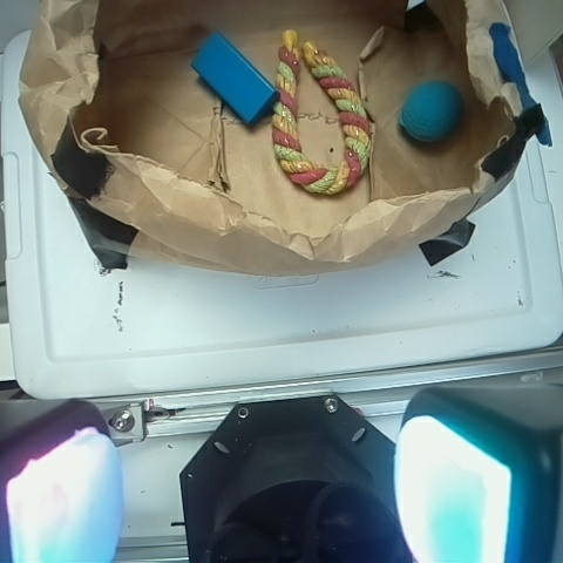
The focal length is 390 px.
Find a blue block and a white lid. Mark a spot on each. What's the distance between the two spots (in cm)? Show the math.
Blue block: at (233, 76), depth ≈ 26.0 cm
White lid: at (275, 318), depth ≈ 27.1 cm
Gap across the image ≈ 16.8 cm
Depth gap = 27.1 − 26.0 = 1.1 cm
Distance = √(gap across the image² + depth gap²) = √(16.8² + 1.1²) = 16.8 cm
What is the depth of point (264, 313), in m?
0.271
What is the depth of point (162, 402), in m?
0.271
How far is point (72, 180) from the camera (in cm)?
17.1
